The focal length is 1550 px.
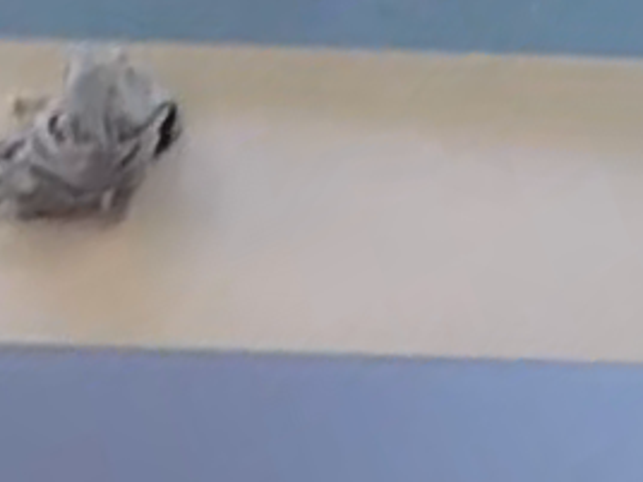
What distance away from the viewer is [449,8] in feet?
4.43

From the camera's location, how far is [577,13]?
1.33 meters

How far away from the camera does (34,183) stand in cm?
106.3

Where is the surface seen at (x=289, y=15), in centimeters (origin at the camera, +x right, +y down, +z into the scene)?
(-2.8, -19.7, 134.7)

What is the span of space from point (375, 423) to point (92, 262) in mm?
228

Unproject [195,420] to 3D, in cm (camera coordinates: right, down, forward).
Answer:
(-8.7, 12.4, 107.6)

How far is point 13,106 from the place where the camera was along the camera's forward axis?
1.15m

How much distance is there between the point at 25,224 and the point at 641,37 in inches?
22.30

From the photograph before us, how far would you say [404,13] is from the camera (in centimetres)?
135.5

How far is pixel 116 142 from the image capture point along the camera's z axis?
105.2 centimetres

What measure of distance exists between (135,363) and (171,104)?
0.625 ft

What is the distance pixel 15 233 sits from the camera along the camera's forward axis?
1.07m

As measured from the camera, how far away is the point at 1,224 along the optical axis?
3.537 ft

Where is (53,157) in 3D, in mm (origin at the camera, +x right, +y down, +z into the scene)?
(-183, -57, 1055)

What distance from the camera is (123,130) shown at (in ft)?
3.47

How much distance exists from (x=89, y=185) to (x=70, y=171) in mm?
16

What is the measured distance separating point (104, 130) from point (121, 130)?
14mm
